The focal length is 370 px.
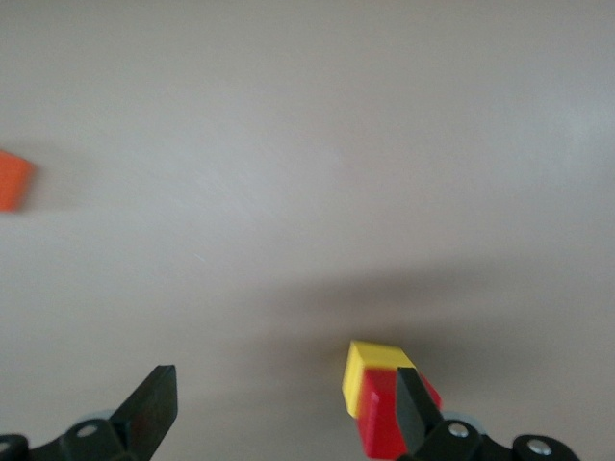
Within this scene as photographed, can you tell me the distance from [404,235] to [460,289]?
7.6 cm

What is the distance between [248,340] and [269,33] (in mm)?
286

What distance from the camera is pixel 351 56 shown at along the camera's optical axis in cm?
34.5

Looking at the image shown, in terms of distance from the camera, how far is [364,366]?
0.297 metres

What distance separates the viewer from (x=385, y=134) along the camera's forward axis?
34.8 centimetres

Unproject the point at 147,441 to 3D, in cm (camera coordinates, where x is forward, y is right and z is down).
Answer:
(12.3, -5.3, 7.0)

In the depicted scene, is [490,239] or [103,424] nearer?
[103,424]

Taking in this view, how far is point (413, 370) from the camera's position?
0.143 metres

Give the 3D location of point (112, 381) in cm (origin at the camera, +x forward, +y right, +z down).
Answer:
(34.9, -18.4, 14.3)

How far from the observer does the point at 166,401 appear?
13.9 centimetres

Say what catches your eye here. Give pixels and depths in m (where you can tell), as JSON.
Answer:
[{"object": "small bright yellow matte cube", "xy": [372, 354], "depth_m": 0.323}, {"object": "small deep red matte cube", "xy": [390, 423]}]

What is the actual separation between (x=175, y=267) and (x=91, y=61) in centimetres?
20.2

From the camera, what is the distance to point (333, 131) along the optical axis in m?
0.347

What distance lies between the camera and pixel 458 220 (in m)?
0.353

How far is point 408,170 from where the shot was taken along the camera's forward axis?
35.0 cm

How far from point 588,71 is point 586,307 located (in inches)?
8.93
